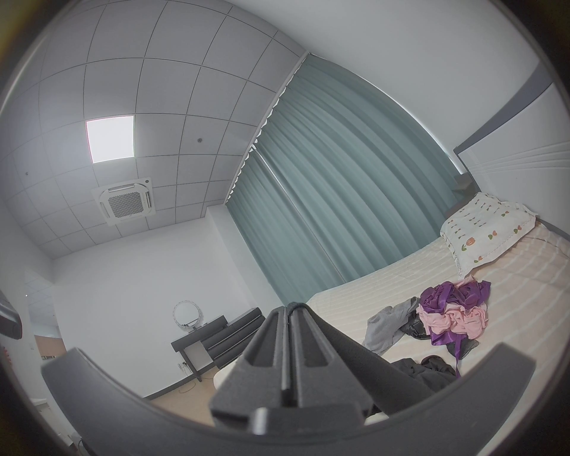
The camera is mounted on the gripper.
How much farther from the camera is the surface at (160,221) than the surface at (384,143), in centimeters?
141
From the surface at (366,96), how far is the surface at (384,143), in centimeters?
55
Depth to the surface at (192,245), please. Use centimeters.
299
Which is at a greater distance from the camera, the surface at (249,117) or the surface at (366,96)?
surface at (249,117)
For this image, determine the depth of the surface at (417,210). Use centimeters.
116
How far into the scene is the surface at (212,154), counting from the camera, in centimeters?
215
